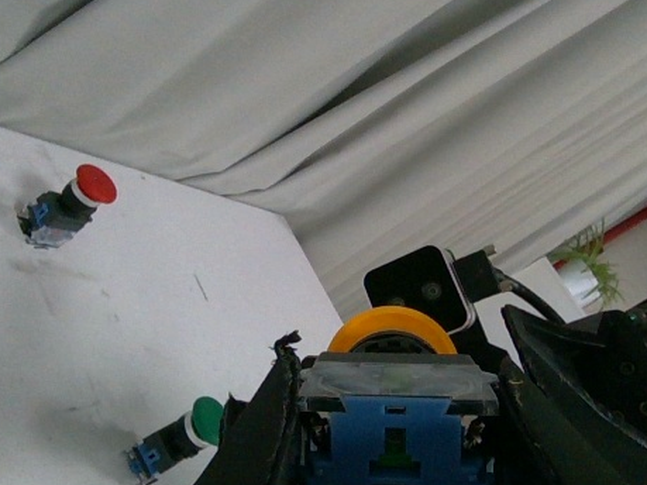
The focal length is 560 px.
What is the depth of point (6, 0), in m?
0.372
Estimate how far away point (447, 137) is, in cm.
96.7
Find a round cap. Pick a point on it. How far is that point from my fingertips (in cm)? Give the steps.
Where the fingertips would meet: at (388, 356), depth ≈ 10.2 cm
Round cap: at (95, 183), depth ≈ 45.0 cm
Forward = object depth − fingertip depth = 45.0 − 10.2 = 34.8 cm
Right of the fingertips ≈ -20.5 cm
Down from the fingertips ≈ -6.5 cm
Distance = √(forward² + right² + down²) = √(34.8² + (-20.5)² + (-6.5)²) = 40.9 cm
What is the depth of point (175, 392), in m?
0.512
